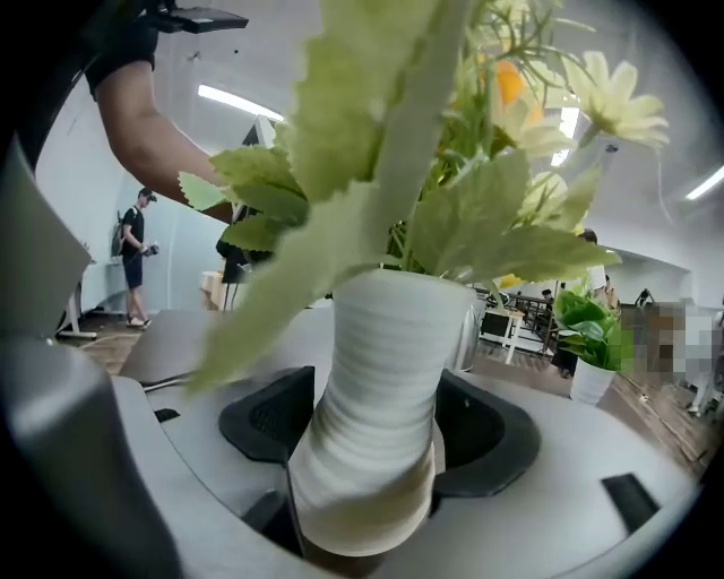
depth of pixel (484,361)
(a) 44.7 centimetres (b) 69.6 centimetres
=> (a) 44.7 centimetres
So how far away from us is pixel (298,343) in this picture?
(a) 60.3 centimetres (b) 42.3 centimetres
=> (b) 42.3 centimetres
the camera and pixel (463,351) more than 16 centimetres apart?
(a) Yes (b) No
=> (a) Yes
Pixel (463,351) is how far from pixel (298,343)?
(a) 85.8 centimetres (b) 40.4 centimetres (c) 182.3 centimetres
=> (b) 40.4 centimetres
